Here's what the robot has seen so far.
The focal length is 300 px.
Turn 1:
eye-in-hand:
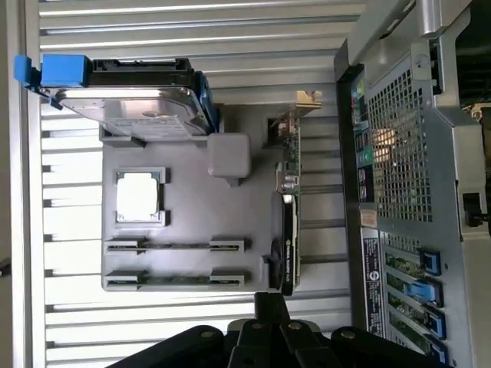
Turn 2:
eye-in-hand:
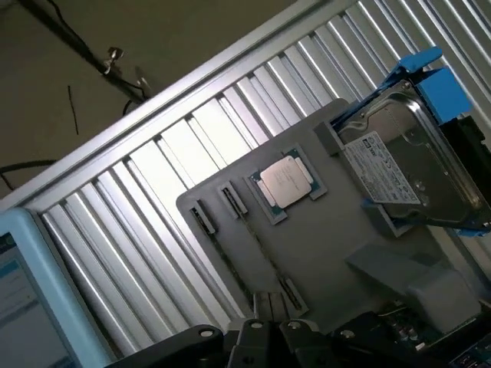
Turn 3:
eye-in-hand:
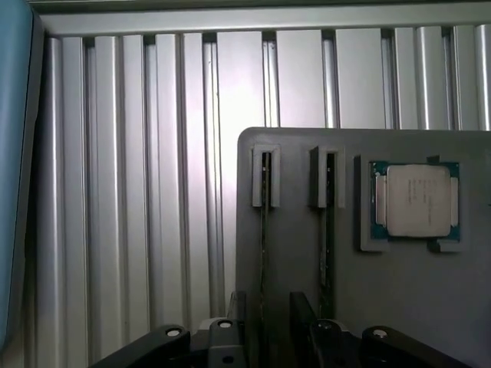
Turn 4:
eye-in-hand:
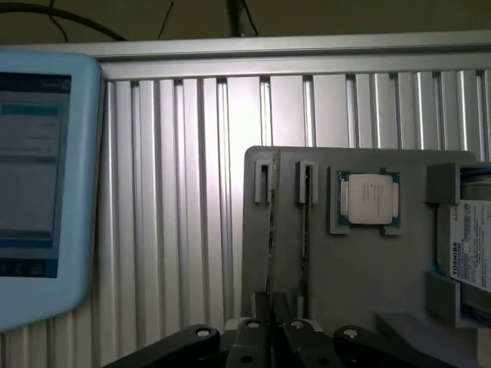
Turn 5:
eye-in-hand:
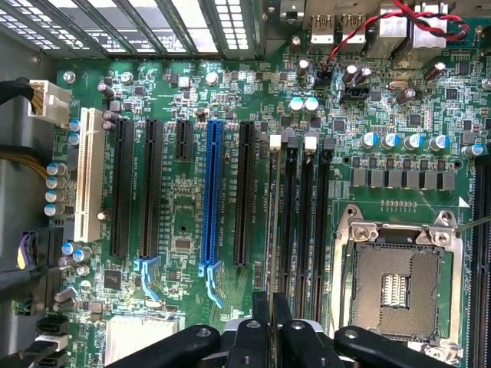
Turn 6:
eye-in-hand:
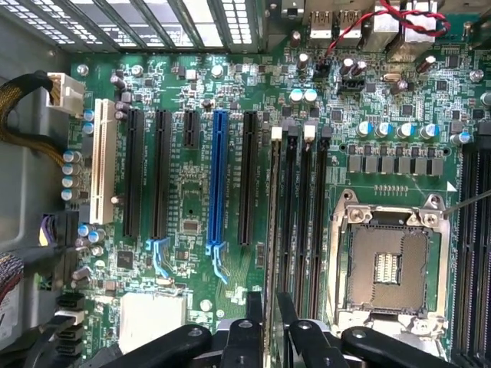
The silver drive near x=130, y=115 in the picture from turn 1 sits 9.2 in from the camera.
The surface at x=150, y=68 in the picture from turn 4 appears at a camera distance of 11.0 in.
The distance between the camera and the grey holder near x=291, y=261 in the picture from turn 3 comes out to 7.4 in.
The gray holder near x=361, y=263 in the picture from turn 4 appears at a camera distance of 10.4 in.
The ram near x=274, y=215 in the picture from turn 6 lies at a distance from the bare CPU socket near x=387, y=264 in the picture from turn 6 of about 3.3 in.
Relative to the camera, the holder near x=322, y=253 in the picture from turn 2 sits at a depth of 12.1 in.
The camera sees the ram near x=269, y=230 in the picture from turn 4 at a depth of 10.0 in.
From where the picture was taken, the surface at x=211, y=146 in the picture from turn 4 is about 10.9 in away.
